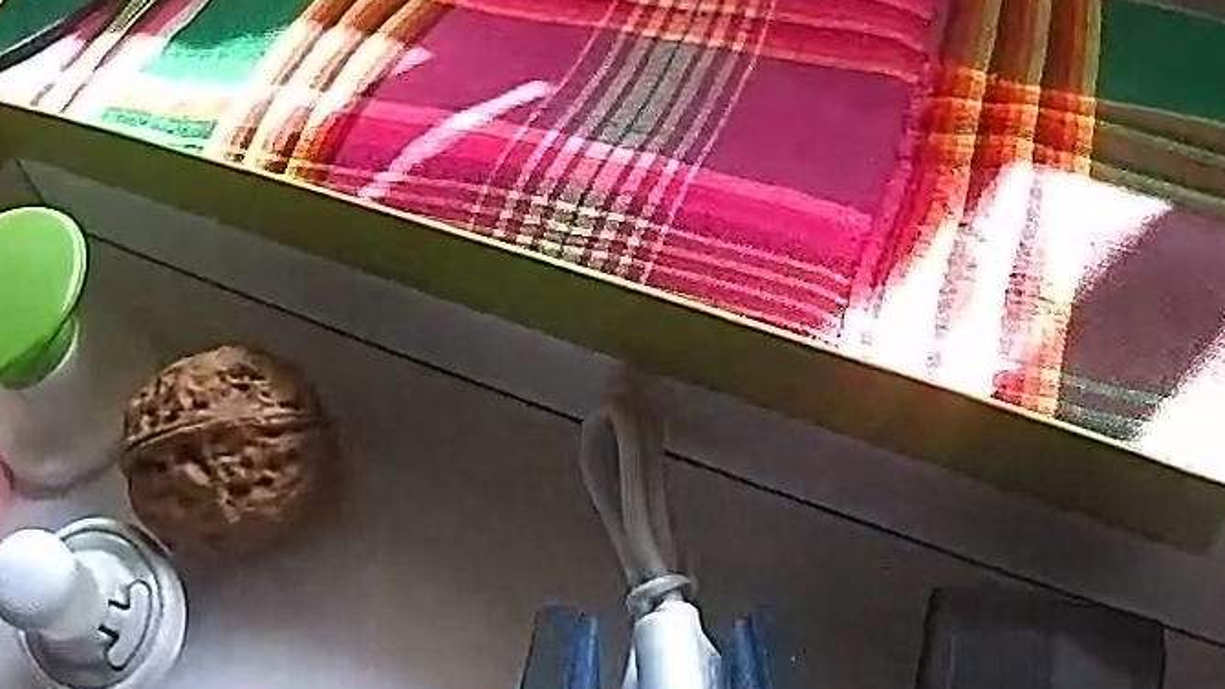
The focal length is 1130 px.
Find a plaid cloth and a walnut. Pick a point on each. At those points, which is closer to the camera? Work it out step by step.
Plaid cloth: at (1112, 70), depth ≈ 19.6 cm
Walnut: at (226, 433), depth ≈ 13.7 cm
Depths: 13.7 < 19.6
Answer: walnut
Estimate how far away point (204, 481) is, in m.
0.14
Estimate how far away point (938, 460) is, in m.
0.12
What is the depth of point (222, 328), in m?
0.17
